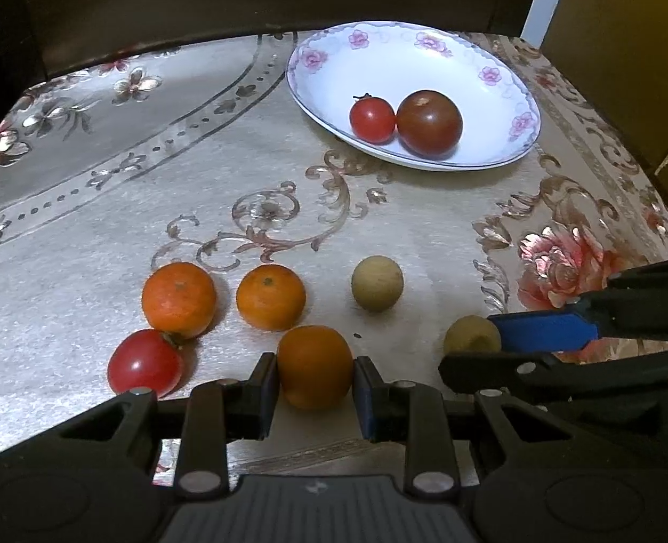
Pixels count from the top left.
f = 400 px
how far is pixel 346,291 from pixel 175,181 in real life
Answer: In the real scene, pixel 175,181 and pixel 346,291 are separated by 0.124 m, point to point.
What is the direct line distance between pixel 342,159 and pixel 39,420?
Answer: distance from pixel 342,159 to pixel 39,420 is roughly 0.228 m
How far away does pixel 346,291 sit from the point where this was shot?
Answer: The z-distance from the camera to pixel 346,291 is 0.198 m.
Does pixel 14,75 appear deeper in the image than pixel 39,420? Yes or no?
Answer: Yes
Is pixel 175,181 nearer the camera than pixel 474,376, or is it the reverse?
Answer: Measured from the camera, the closer of pixel 175,181 and pixel 474,376 is pixel 474,376.
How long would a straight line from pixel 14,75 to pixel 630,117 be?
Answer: A string stretched from pixel 14,75 to pixel 630,117 would measure 0.984 m.
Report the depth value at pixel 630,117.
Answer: The range from the camera to pixel 630,117 is 0.599 m.
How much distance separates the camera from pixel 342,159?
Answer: From where the picture was taken, pixel 342,159 is about 0.245 m away.
